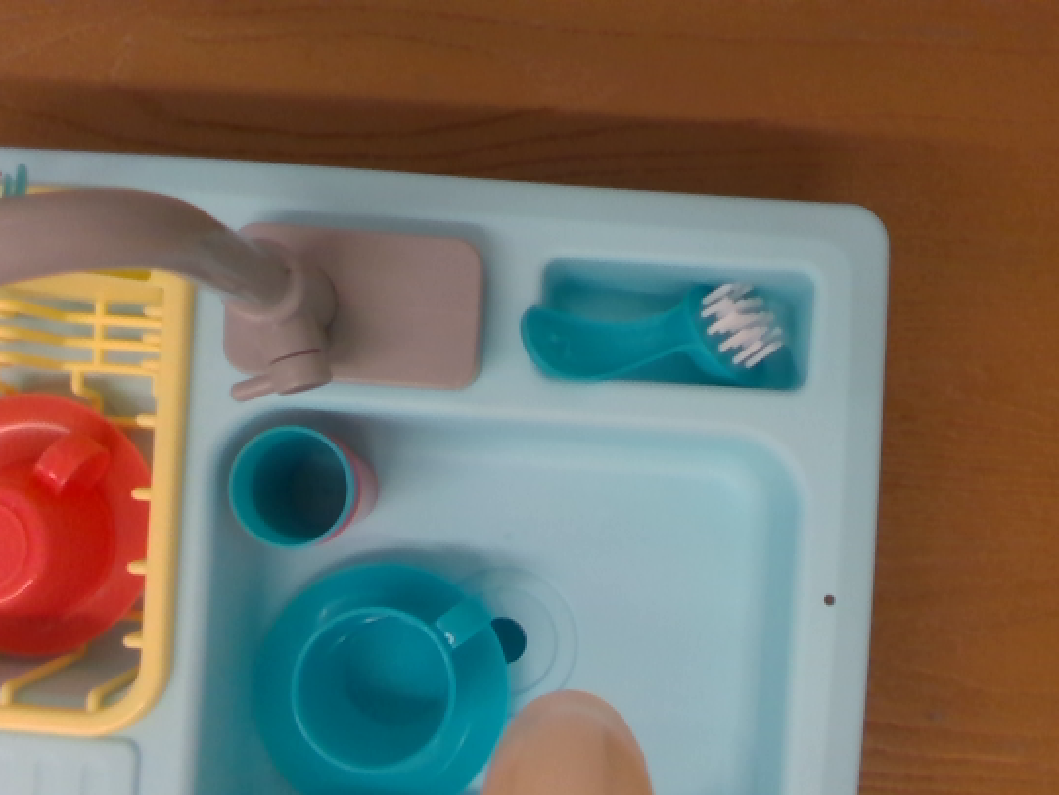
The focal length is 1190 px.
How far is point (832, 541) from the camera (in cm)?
40.4
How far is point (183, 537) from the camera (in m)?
0.41
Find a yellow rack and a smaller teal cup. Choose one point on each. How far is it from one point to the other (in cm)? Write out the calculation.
Yellow rack: at (98, 335), depth ≈ 44.5 cm
Smaller teal cup: at (382, 684), depth ≈ 46.3 cm
Difference in the image plane ≈ 16.7 cm
Depth difference = 46.3 - 44.5 = 1.8 cm
Total distance = sqrt(difference in the image plane^2 + depth difference^2) = sqrt(16.7^2 + 1.8^2) = 16.8 cm
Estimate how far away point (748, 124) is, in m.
0.50
